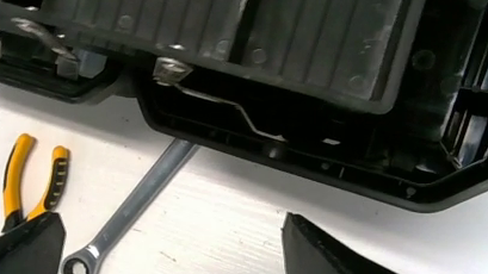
- If the toolbox near (350, 33) were slid to the wrench near (81, 266), which way would it move in the image, down or up?
= down
- Which side of the gripper jaws is the wrench near (81, 266) on in the image, right or left?
= left
- From the camera's point of view, does the wrench near (81, 266) need to move closer or farther to get to the toolbox near (350, 33)?
= closer
- Is it necessary for the toolbox near (350, 33) to move right to become aligned with the motionless gripper?
= nope
